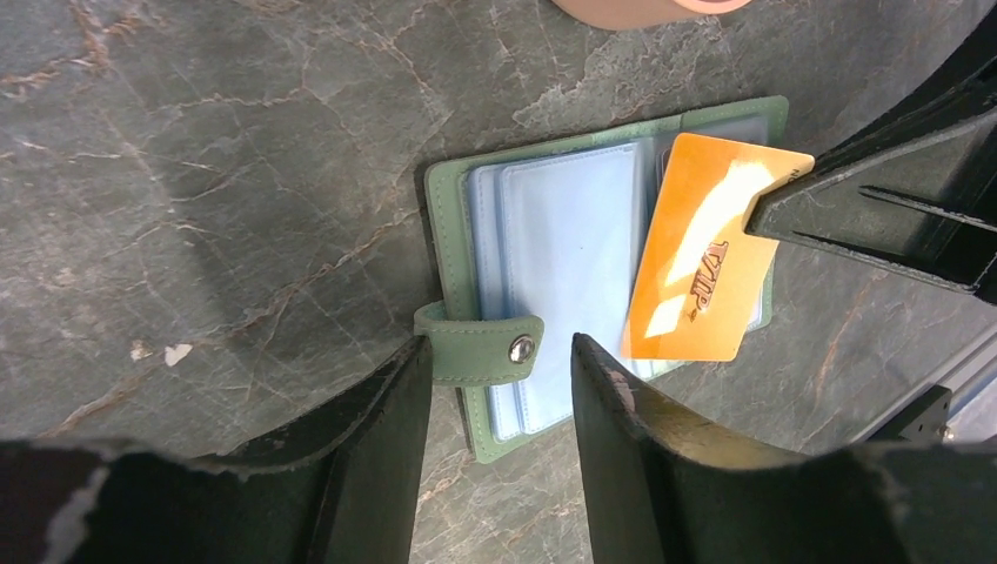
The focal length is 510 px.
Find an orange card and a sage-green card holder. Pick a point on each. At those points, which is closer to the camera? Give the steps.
Orange card: pixel (704, 264), depth ≈ 18.8 cm
Sage-green card holder: pixel (475, 355), depth ≈ 15.5 cm
Compare the depths: 15.5 < 18.8
Closer to the camera: sage-green card holder
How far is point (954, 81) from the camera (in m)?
0.17
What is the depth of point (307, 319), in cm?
13.8
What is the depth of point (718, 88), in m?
0.20
